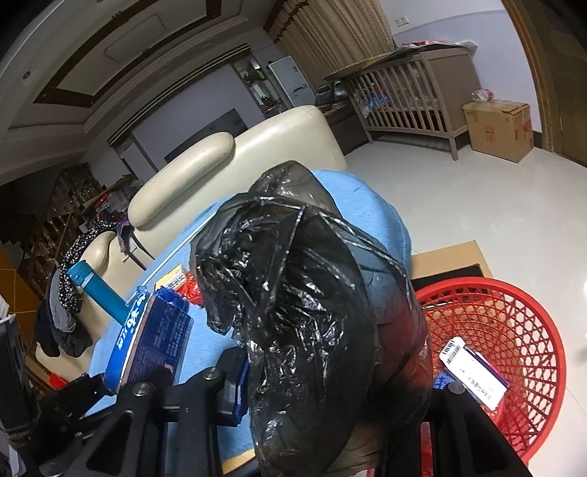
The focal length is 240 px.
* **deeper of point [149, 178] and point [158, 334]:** point [149, 178]
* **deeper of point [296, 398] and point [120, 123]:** point [120, 123]
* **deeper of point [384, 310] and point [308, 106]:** point [308, 106]
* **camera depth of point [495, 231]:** 0.848m
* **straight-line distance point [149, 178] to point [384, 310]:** 5.177m
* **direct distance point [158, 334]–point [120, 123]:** 5.124m
